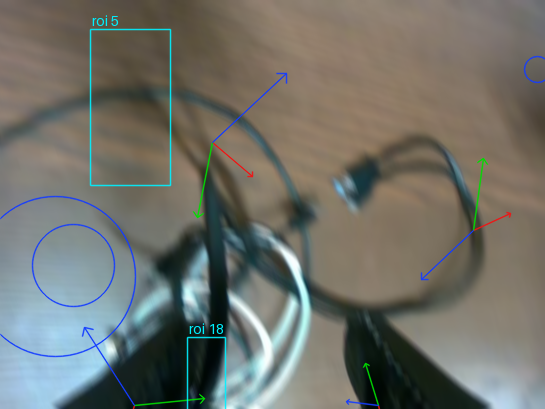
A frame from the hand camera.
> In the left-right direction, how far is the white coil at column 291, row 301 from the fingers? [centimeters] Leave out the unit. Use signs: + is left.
-1.2
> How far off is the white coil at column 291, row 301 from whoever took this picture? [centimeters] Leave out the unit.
29.0
